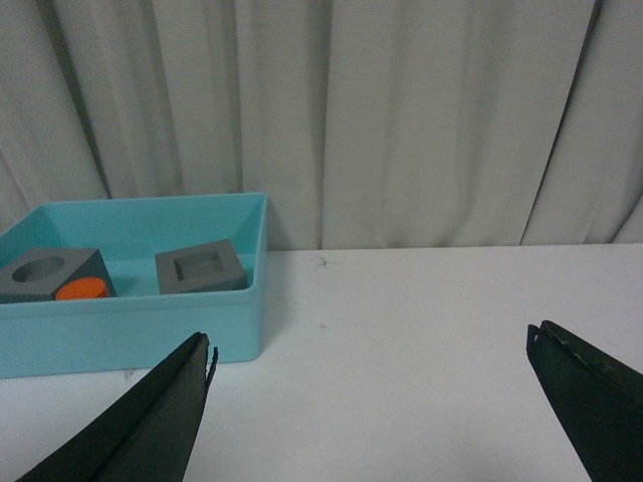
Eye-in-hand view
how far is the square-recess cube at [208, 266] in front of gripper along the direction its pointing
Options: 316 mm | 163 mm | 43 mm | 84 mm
316 mm
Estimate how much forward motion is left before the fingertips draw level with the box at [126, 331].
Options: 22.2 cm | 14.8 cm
22.2 cm
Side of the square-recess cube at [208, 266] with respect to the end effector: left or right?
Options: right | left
left
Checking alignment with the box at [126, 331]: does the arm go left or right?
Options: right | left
left
